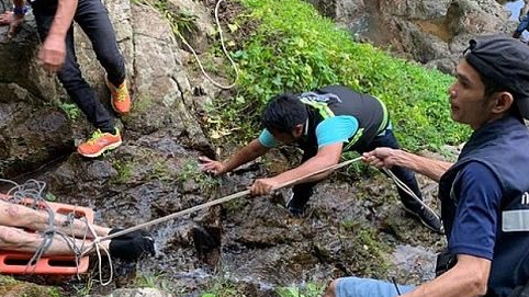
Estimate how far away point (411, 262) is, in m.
4.516
